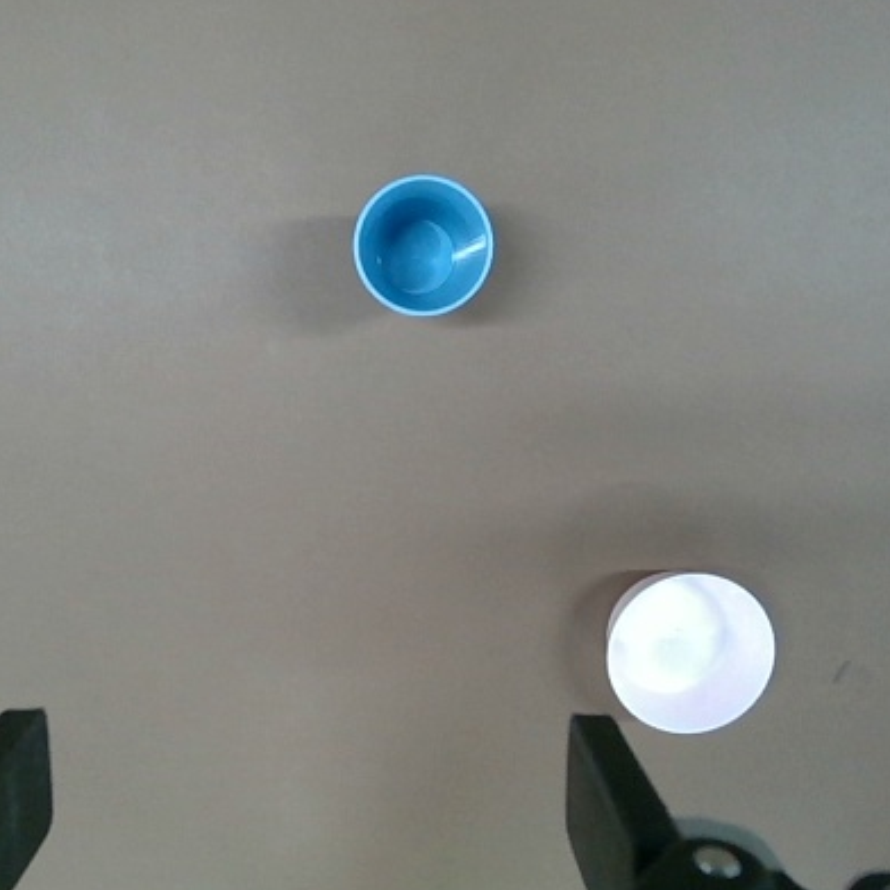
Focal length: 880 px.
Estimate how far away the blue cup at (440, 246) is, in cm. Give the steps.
True size: about 8.7 cm
Edge pixels: (355, 246), (493, 246)
Size in the image = 493 - 355 = 138 px
Depth = focal length * true size / size in the image = 880 * 8.7 / 138 = 55.5 cm
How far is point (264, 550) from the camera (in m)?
0.661
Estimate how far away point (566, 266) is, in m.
0.629
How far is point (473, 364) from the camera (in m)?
0.640
